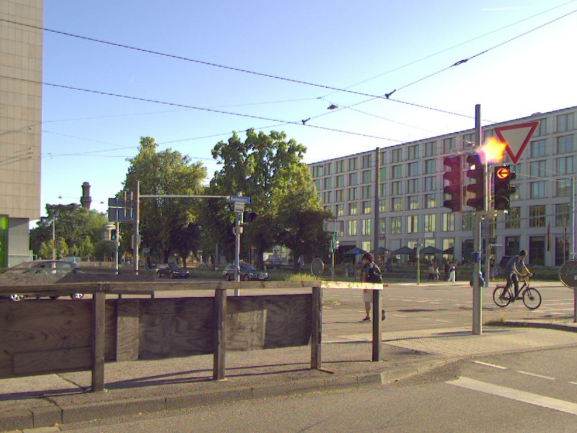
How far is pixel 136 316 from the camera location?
5.80 meters

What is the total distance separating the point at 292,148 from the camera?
70.4m

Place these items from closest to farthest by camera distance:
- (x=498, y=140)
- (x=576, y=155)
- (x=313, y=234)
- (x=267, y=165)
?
(x=498, y=140)
(x=313, y=234)
(x=267, y=165)
(x=576, y=155)

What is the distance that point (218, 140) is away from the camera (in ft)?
220

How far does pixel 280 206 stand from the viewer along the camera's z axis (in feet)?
205

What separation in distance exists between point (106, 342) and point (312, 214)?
54153 millimetres

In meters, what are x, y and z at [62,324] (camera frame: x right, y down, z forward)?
(-2.21, 1.01, 5.35)

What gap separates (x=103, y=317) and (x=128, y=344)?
1.29ft

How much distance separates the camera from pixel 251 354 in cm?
794

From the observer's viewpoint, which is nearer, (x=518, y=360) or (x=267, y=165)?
(x=518, y=360)

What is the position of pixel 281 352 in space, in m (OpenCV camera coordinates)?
(-0.11, 1.87, 8.15)

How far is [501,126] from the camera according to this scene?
1180 cm

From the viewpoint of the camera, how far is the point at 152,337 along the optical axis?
5985mm

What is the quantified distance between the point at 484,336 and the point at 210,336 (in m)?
6.42

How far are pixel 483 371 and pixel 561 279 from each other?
7.39m

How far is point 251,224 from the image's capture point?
6664 cm

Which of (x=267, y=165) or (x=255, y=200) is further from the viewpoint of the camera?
(x=267, y=165)

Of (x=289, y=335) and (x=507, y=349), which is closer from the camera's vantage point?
(x=289, y=335)

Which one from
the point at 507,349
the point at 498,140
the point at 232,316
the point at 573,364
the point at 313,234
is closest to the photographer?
the point at 232,316

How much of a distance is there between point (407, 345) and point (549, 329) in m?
4.13

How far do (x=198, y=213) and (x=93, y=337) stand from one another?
6903cm

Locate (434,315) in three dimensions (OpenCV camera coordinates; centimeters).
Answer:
(375, 251, 1550)

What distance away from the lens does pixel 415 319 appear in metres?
14.5
